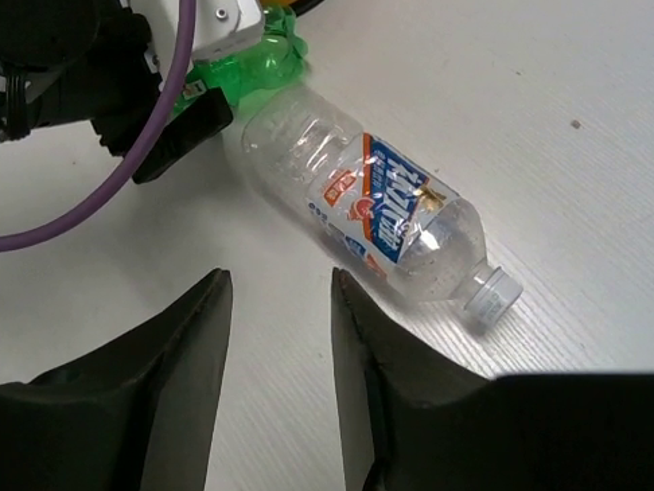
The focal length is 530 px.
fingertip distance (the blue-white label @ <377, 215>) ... 0.16 meters
